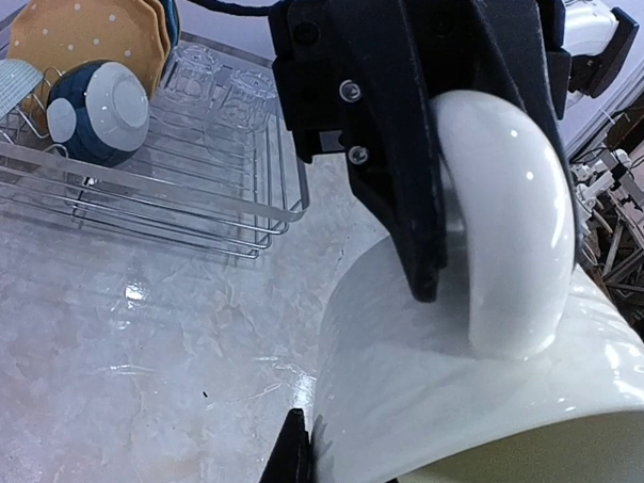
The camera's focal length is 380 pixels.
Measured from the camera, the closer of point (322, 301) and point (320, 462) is point (320, 462).
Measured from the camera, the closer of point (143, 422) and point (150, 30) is point (143, 422).
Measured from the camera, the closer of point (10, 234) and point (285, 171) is point (10, 234).
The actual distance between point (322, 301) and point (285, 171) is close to 21.1 centimetres.
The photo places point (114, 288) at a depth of 30.9 centimetres.
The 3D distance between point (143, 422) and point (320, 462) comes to 25.1 centimetres.
